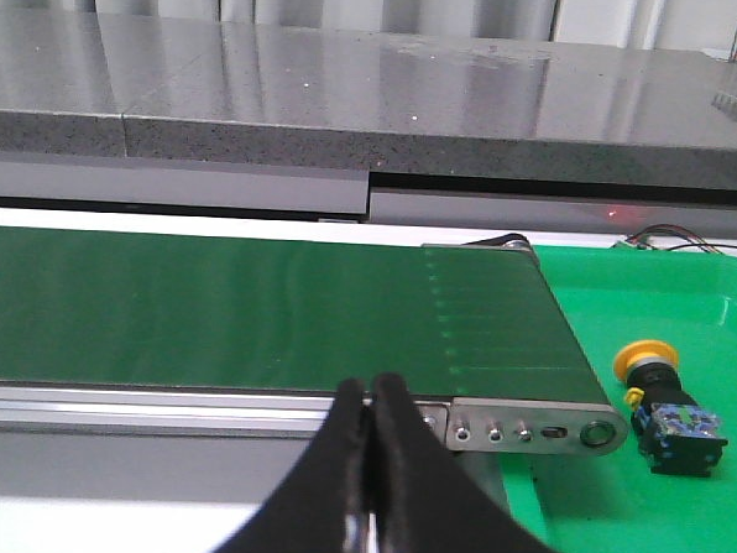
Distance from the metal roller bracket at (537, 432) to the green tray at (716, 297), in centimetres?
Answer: 31.0 centimetres
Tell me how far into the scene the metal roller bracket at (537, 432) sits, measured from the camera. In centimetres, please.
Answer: 27.9 centimetres
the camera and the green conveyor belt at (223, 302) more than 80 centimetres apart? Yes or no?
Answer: no
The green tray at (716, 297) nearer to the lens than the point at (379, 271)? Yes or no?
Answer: no
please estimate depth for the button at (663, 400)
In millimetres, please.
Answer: 344 millimetres
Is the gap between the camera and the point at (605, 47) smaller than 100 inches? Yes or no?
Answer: yes
